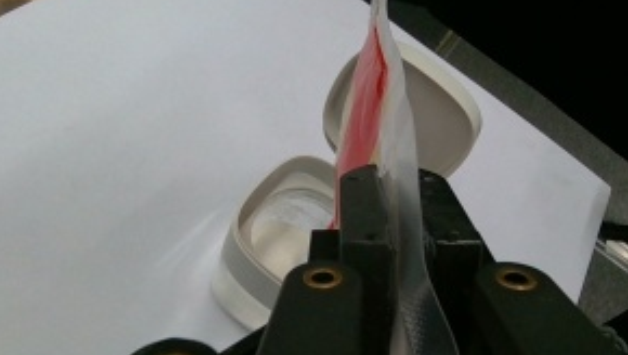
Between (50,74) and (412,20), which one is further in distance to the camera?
(412,20)

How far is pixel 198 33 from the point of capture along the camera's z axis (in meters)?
0.412

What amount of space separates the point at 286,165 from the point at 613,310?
1.268m

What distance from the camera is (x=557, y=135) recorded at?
4.563 feet

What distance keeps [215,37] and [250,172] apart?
0.132 m

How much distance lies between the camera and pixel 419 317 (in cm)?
8.0

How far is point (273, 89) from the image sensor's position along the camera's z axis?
406 millimetres

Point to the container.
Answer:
(263, 254)

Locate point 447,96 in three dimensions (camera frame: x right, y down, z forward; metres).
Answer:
(0.059, -0.036, 0.206)

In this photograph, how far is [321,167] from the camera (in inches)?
10.36

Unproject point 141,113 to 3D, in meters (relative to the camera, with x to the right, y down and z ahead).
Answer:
(-0.128, -0.047, 0.361)

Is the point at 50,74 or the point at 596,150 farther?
the point at 596,150

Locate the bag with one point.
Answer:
(393, 143)

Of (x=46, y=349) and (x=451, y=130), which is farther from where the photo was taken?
(x=46, y=349)

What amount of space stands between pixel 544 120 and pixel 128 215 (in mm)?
1378

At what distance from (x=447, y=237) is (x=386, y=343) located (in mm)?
23

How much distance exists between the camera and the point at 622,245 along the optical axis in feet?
4.013

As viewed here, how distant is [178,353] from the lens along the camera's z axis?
0.206 ft

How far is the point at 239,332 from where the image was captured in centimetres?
30.3
